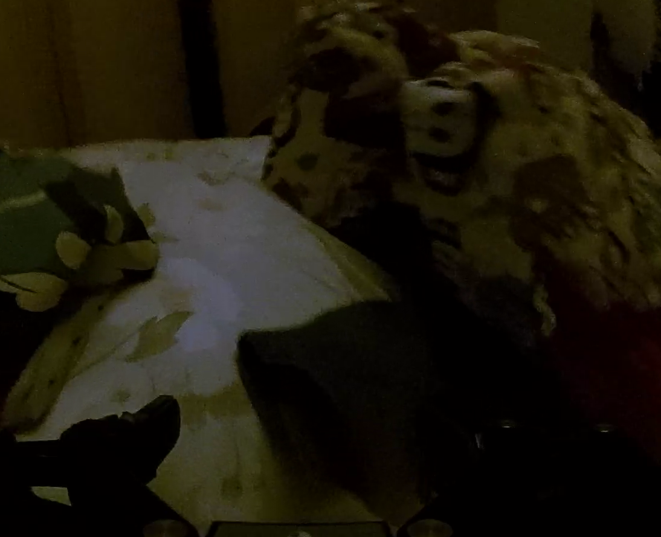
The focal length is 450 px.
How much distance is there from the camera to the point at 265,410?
0.650ft

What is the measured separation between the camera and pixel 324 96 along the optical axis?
300 mm

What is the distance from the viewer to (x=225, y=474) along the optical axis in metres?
0.170

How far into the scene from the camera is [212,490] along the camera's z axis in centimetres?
16.4

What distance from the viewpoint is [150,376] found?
0.192 metres

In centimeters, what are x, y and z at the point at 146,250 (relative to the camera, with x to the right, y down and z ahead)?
(-10.3, -1.1, 23.9)

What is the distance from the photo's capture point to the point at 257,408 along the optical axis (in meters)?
0.197

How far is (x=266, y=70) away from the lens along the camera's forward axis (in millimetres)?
1480

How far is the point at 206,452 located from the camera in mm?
175

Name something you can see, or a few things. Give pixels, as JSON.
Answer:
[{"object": "bed", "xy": [203, 235]}]

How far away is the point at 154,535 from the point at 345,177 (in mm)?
279

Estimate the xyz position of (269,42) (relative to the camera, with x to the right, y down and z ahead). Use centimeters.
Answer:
(-20.3, -80.3, 144.8)
